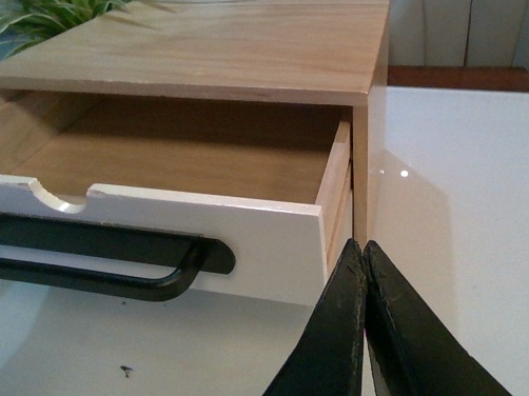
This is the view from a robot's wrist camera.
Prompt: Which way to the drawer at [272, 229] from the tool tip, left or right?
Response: To center on the drawer at [272, 229], the arm must translate left.

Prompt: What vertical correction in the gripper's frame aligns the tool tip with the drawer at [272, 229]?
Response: The gripper's vertical error to the drawer at [272, 229], expressed in its own frame, is 7.6 centimeters down.

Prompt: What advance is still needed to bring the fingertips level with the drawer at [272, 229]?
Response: The forward distance from the fingertips along the gripper's pointing direction to the drawer at [272, 229] is 10.1 centimeters.

